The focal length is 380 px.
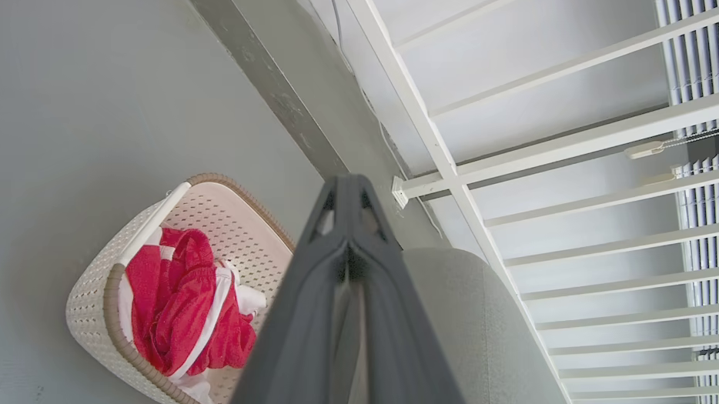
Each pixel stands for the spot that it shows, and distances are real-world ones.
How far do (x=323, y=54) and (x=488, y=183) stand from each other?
2.223 ft

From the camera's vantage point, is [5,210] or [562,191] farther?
[562,191]

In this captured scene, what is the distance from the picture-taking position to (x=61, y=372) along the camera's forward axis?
14.94 inches

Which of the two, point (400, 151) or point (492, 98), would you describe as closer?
point (492, 98)

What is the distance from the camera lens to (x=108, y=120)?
47.5cm

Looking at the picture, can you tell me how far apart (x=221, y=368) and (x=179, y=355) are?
120 millimetres

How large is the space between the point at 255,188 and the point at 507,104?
71.0 cm

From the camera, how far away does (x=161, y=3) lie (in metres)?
0.589

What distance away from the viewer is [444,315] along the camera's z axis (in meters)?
0.656

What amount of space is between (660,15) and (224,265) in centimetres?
89.2

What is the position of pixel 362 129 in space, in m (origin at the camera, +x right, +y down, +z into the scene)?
(0.007, -0.195, 1.000)

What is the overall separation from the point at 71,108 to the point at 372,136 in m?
0.742

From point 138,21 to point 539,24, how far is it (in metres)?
0.843

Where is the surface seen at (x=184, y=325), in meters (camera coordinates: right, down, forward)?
(-0.189, 0.134, 0.404)

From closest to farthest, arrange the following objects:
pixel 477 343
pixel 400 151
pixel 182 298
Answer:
pixel 182 298 → pixel 477 343 → pixel 400 151

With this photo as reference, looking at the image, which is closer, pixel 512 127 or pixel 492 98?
pixel 492 98

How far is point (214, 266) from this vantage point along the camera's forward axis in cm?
46.1

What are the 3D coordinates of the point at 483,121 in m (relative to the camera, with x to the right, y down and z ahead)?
(0.350, -0.227, 1.069)

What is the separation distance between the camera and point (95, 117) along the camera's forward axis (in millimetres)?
459

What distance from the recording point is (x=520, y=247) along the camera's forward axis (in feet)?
4.066

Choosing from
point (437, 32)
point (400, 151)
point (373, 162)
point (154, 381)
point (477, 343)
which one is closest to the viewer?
point (154, 381)

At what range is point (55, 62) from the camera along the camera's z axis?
42.5cm

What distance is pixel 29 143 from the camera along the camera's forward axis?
1.273ft
